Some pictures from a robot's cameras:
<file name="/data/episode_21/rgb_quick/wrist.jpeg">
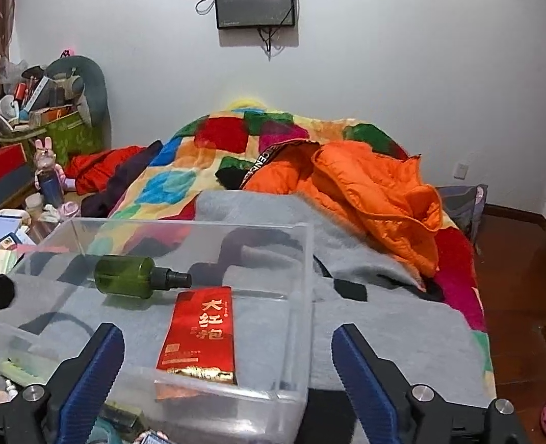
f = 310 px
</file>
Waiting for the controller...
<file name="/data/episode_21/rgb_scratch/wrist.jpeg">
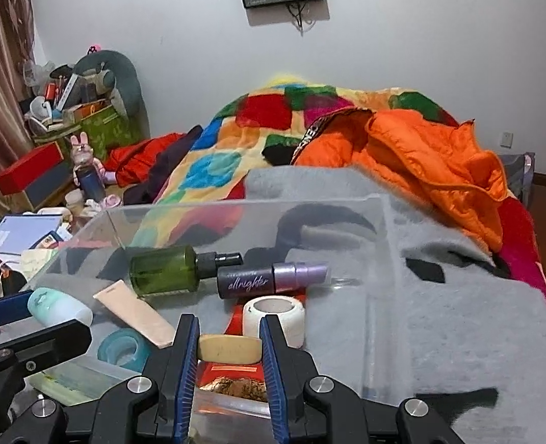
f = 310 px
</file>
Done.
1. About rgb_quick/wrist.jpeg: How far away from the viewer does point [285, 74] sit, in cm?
158.4 cm
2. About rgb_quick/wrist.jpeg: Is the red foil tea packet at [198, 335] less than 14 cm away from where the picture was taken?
Nope
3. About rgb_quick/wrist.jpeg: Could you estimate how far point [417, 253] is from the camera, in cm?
47.3 cm
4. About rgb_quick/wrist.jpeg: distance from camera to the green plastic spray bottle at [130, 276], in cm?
27.3 cm
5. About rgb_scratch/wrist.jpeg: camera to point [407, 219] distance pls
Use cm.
40.5 cm
